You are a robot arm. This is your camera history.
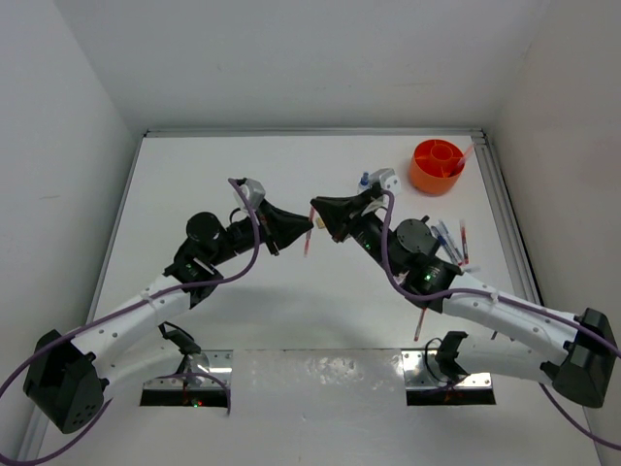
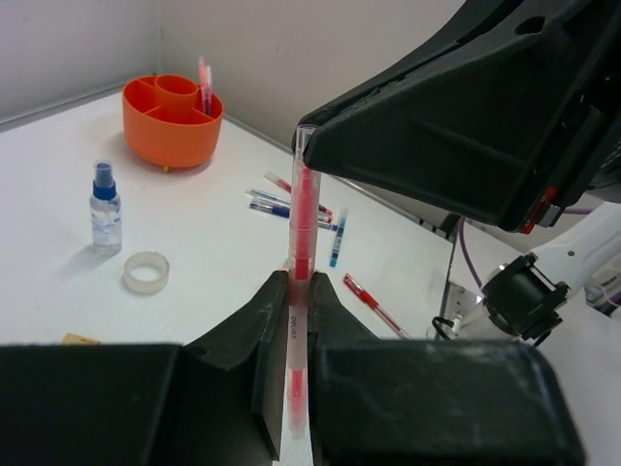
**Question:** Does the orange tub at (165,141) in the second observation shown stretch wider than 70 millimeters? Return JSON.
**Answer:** {"estimate": true}

